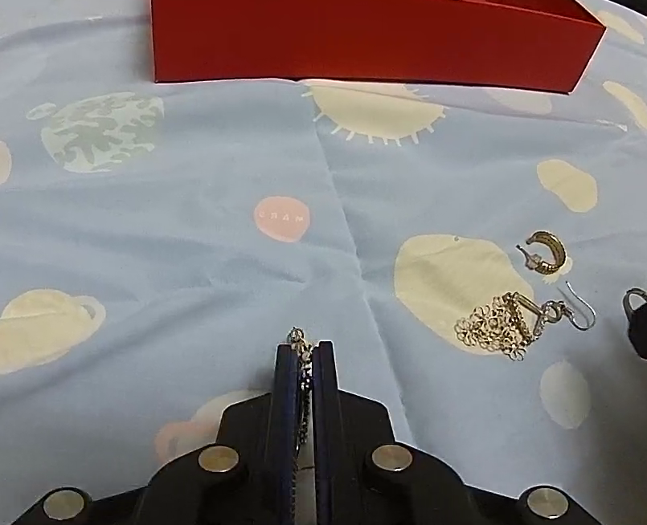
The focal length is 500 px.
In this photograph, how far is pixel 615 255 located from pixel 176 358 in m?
0.181

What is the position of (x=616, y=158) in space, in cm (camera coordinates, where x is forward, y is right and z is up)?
(23.4, 16.0, 5.5)

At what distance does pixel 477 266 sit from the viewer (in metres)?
0.176

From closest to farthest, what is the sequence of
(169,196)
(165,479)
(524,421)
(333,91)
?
(165,479) < (524,421) < (169,196) < (333,91)

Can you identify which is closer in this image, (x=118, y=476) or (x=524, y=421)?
(x=118, y=476)

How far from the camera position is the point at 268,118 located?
0.658ft

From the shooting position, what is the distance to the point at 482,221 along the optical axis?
0.620ft

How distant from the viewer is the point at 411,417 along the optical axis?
0.459 ft

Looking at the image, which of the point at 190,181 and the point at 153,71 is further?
the point at 153,71

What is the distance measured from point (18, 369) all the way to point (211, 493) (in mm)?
87

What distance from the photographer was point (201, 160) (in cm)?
18.3

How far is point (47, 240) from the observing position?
15.2cm

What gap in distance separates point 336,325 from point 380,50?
0.446 feet

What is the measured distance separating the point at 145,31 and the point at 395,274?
18.2cm

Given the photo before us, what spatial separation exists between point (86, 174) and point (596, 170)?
0.235m

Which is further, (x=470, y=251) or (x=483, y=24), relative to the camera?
(x=483, y=24)

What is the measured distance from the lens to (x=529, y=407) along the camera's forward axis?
0.480 feet

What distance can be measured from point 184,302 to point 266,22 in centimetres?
12.3

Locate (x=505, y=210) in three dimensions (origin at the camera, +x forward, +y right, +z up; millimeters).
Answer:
(195, 75, 21)

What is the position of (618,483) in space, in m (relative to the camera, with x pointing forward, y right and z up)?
(0.133, 0.098, -0.075)

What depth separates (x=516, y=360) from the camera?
0.511ft

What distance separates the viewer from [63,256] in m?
0.150

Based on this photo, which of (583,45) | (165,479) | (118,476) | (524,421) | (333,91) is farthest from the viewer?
(583,45)
